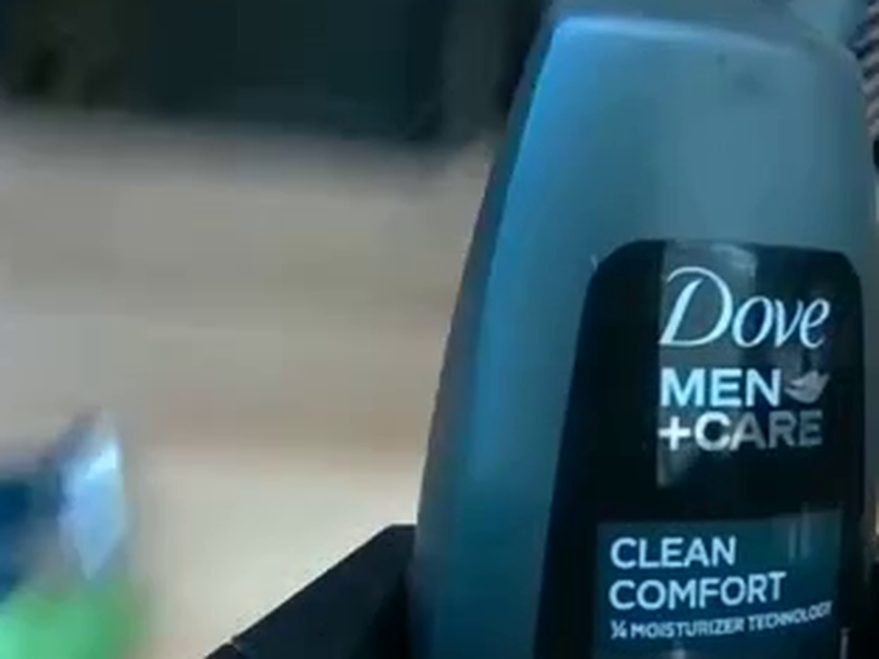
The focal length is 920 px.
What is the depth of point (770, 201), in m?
0.073
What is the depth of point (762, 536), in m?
0.075
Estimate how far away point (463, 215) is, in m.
0.270
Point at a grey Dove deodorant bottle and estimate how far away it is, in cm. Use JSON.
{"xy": [649, 505], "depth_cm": 7.3}
